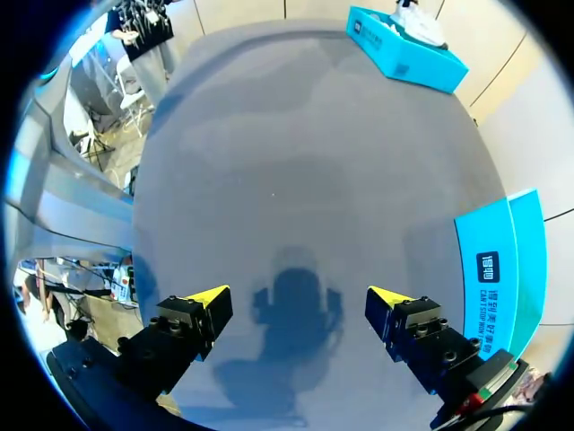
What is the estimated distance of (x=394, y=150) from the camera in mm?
313

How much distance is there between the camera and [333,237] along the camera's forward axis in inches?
10.90

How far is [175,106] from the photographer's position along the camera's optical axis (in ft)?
1.11

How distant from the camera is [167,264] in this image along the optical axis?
0.26 metres

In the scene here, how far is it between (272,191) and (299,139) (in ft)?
0.36

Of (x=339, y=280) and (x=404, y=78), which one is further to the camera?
(x=404, y=78)

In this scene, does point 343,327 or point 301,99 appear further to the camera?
point 301,99

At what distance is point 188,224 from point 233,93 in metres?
0.31

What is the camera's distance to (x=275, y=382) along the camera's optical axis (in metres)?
0.22

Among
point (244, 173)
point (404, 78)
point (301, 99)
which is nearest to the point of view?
point (244, 173)

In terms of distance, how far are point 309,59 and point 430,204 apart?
47.1 centimetres

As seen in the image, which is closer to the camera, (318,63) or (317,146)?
(317,146)

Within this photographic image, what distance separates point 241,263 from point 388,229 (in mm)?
235

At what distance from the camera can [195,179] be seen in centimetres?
29.4

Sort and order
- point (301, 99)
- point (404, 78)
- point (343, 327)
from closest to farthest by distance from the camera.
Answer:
point (343, 327), point (301, 99), point (404, 78)

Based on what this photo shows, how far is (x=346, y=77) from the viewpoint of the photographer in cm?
35.9

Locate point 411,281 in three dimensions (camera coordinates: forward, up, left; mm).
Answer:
(262, -100, -185)

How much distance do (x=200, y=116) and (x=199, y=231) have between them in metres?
0.26

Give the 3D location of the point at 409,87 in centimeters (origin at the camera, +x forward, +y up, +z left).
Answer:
(36.6, 37.8, -31.1)

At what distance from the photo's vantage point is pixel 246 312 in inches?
9.86

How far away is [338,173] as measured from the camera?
299 millimetres

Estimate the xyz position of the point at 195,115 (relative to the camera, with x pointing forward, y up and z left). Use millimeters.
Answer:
(328, 237, 232)

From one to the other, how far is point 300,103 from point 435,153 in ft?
1.02
